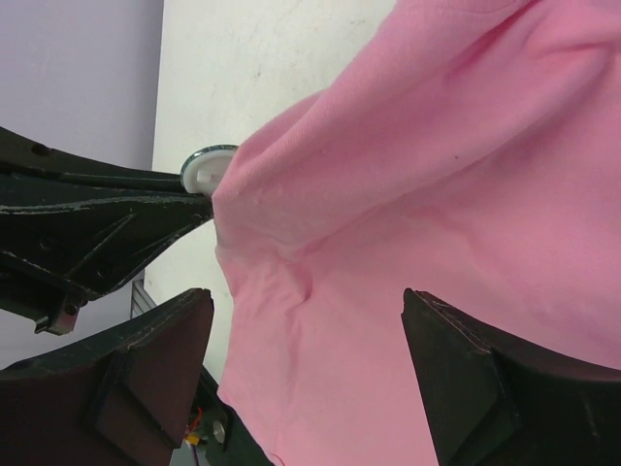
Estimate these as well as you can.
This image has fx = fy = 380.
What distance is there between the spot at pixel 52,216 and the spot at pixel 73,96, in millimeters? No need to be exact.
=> 534 mm.
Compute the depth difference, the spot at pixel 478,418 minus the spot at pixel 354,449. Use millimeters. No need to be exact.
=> -262 mm.
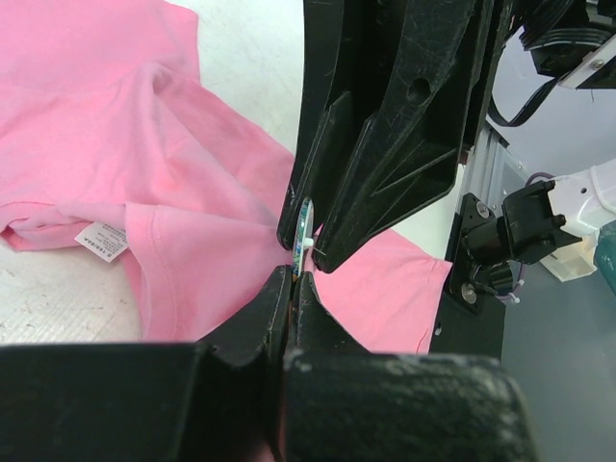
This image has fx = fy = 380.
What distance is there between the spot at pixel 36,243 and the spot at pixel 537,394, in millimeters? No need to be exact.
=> 639 mm.
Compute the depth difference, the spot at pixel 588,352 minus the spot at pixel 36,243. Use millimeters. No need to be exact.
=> 364 mm.
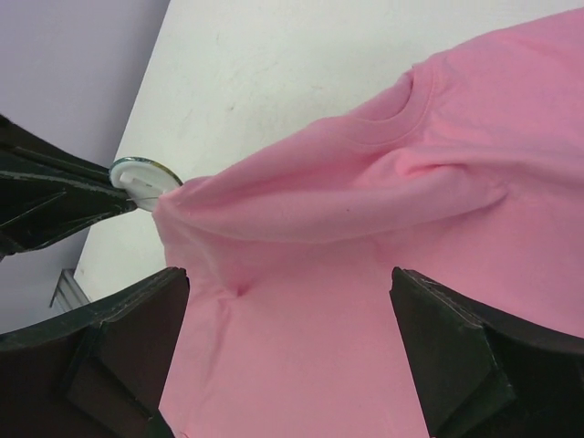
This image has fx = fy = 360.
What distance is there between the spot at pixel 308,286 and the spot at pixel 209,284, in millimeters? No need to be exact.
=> 147 mm.
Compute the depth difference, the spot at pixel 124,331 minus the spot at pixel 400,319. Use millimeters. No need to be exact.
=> -49 mm.
